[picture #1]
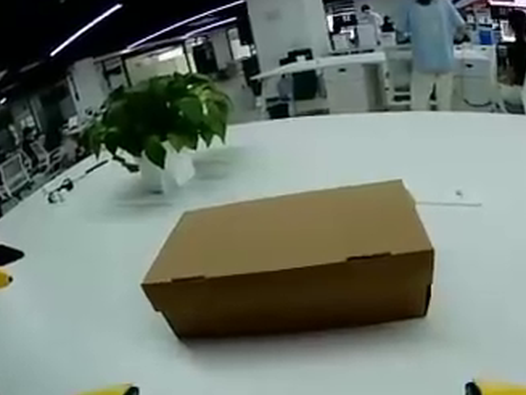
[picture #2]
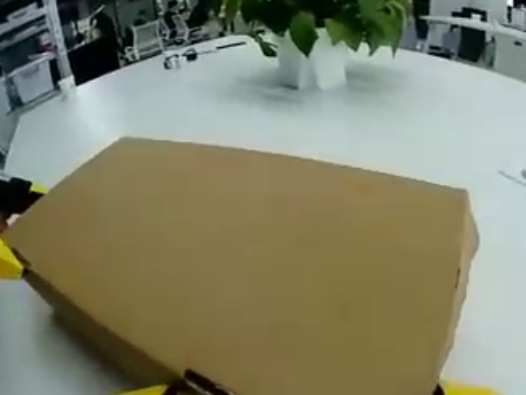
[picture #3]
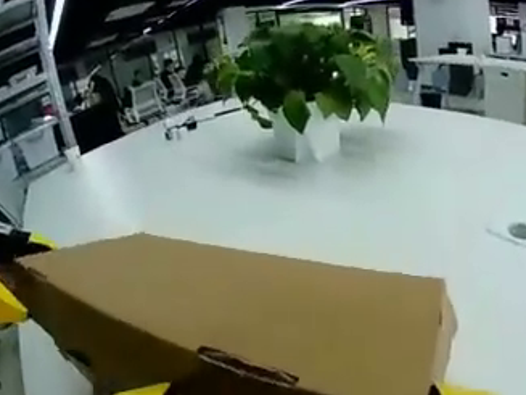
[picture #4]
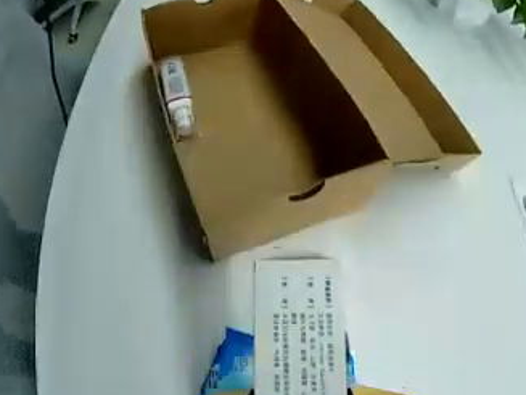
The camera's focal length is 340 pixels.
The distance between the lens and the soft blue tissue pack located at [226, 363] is 0.220 meters.
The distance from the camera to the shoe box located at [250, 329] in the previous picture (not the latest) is 0.128 meters.
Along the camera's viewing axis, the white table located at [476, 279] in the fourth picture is 0.302 meters out.
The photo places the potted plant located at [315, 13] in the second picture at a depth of 0.514 meters.
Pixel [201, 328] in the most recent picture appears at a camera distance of 0.273 meters.
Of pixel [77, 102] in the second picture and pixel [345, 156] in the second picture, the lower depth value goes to pixel [345, 156] in the second picture.
